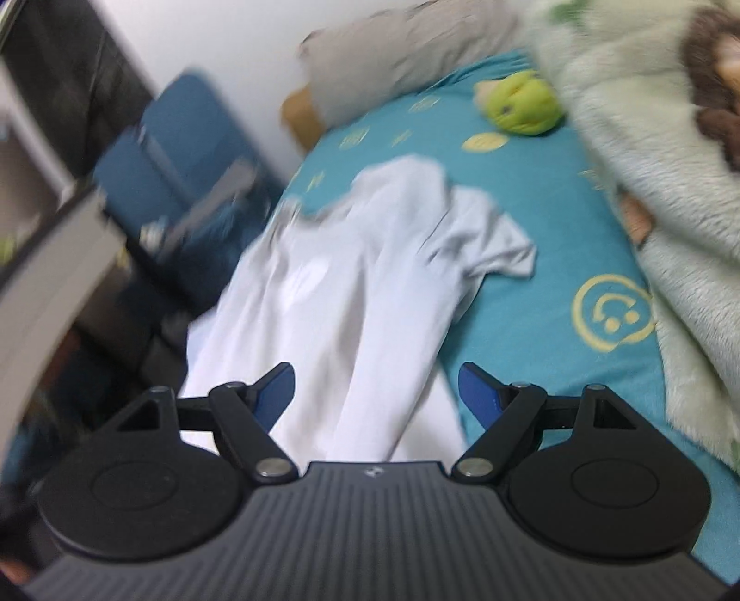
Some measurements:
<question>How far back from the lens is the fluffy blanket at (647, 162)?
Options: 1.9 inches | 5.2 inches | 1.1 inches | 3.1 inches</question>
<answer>5.2 inches</answer>
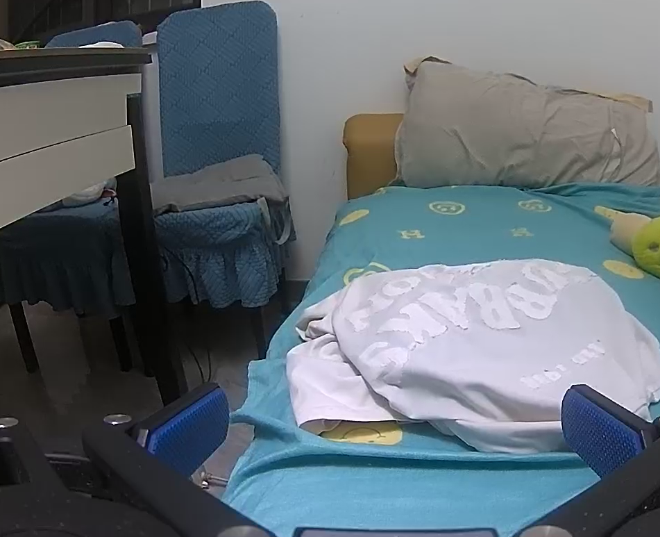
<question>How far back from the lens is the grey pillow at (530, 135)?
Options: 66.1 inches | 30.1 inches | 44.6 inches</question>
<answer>44.6 inches</answer>
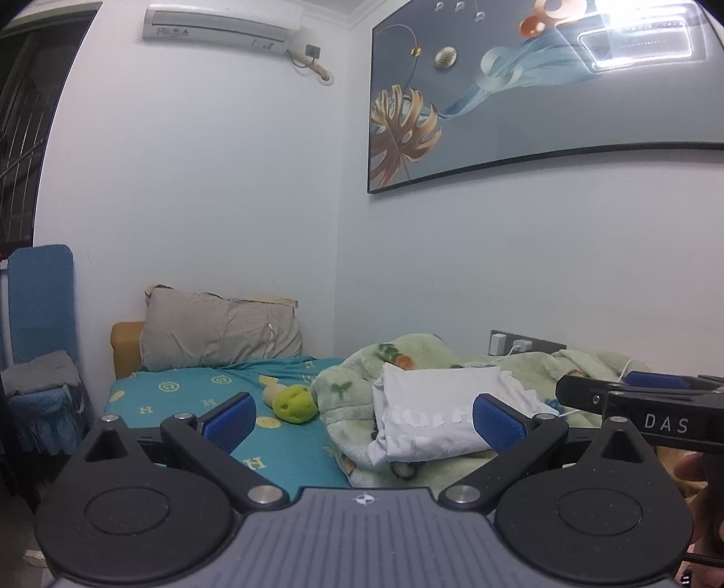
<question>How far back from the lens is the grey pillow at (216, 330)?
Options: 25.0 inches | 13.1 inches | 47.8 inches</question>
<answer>47.8 inches</answer>
